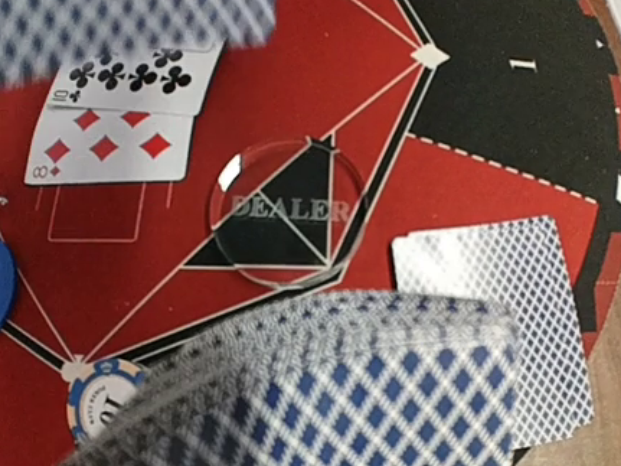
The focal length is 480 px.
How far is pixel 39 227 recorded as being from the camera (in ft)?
0.652

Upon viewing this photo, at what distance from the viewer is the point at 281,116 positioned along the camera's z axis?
0.205 meters

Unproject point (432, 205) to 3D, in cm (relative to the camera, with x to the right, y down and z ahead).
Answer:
(4.8, -1.1, 18.7)

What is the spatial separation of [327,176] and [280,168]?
20 millimetres

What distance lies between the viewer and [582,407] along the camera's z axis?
15.3 cm

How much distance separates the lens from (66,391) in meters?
0.175

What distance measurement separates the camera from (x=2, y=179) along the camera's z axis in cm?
20.9

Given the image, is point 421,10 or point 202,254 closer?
point 202,254

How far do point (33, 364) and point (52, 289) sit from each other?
0.108ft

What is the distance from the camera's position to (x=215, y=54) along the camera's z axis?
0.212 metres

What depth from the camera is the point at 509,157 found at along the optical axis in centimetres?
19.1

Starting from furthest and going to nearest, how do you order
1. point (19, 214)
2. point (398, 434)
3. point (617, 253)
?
point (19, 214) → point (617, 253) → point (398, 434)

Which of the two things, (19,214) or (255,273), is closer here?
(255,273)

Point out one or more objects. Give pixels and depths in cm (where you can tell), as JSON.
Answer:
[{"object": "clear DEALER disc", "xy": [286, 209]}, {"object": "face-up cards", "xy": [124, 106], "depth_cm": 20.9}]

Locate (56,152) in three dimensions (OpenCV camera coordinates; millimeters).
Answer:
(-120, -39, 208)

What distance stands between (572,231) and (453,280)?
0.189 ft

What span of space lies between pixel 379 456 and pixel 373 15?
216mm

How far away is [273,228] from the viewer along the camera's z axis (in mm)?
185
